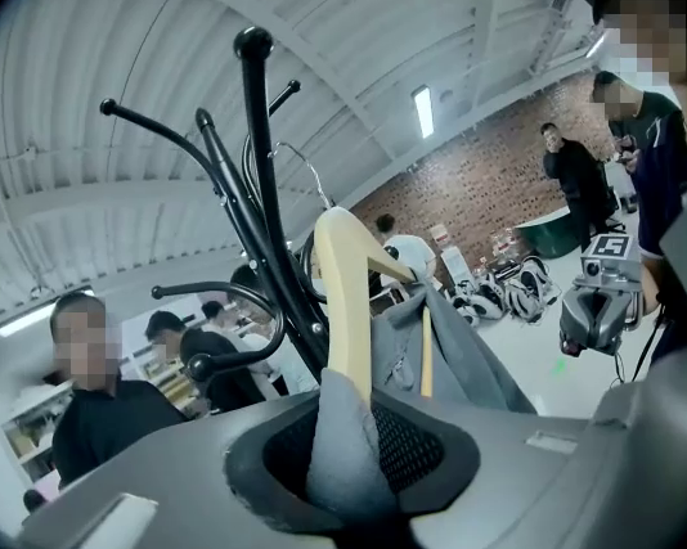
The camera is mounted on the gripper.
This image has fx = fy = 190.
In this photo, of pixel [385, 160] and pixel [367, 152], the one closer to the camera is pixel [367, 152].
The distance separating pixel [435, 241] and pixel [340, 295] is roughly 3.41m.
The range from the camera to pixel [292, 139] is 1.77m.
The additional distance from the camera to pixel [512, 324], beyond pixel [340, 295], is 1.44m.
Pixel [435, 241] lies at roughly 3.08m from the camera.
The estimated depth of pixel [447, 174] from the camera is 2.73m.
